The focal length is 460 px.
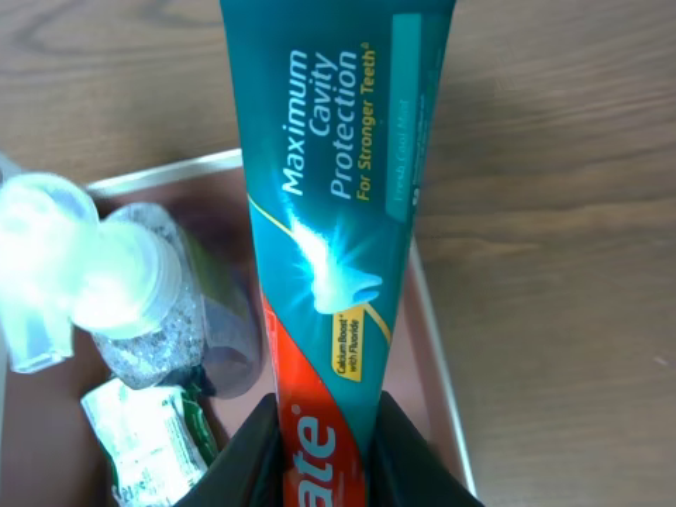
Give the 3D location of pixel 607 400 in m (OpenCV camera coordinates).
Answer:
(0.140, 0.077, 0.243)

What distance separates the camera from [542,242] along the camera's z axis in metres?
0.272

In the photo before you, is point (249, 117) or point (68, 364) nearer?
point (249, 117)

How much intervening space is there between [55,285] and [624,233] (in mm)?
285

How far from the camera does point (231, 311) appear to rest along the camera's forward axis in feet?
0.719

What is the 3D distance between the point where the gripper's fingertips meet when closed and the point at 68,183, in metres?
0.098

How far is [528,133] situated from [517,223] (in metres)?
0.063

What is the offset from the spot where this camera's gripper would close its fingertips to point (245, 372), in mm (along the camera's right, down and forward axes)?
(-44, 29, 145)

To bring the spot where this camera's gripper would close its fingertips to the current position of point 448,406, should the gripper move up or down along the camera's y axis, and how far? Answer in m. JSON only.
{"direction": "down", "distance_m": 0.021}

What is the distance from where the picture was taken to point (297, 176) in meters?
0.062

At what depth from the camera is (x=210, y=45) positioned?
1.138 ft

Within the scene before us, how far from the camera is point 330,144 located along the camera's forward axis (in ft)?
0.201

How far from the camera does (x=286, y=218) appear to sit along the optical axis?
0.207 ft

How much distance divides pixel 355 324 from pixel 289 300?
10mm

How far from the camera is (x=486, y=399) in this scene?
249mm

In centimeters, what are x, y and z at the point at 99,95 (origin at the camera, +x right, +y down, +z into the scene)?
(-18.4, -12.2, 34.3)

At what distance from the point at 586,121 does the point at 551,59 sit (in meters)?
0.052

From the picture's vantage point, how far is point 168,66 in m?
0.345

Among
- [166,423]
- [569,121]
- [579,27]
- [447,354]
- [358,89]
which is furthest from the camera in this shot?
[579,27]

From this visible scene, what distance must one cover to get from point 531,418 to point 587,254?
0.325 ft

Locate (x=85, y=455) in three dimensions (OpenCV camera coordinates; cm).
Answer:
(-13.5, 10.8, 23.7)

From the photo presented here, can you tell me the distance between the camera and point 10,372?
19.7cm

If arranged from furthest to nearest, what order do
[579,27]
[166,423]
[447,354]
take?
[579,27], [447,354], [166,423]

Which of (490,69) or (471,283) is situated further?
(490,69)

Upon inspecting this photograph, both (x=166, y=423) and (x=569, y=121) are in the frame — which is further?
(x=569, y=121)

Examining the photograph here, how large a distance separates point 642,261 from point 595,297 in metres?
0.035

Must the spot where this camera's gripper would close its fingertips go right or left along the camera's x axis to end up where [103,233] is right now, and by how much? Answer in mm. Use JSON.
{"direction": "left", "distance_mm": 75}
